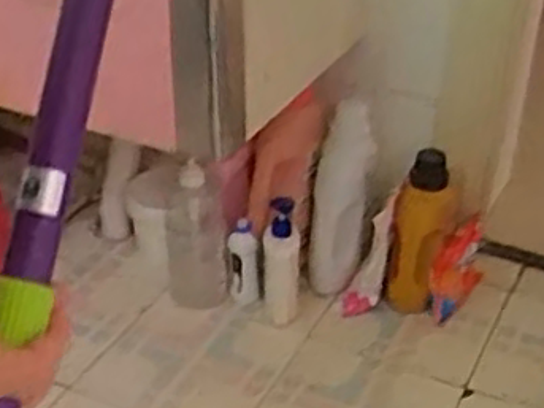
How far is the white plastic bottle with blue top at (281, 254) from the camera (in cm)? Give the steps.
Endpoints: (280, 197), (280, 326)
Real size ≈ 18.9 cm
Size in pixels = 326 - 197 = 129 px
Focal length ≈ 950 px
Distance = focal length · real size / size in pixels = 950 · 18.9 / 129 = 139.2 cm
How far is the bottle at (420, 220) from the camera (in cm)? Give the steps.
Endpoints: (432, 147), (409, 313)
Real size ≈ 25.0 cm
Size in pixels = √((432 - 409)² + (313 - 147)²) = 168 px
Distance = focal length · real size / size in pixels = 950 · 25.0 / 168 = 141.4 cm
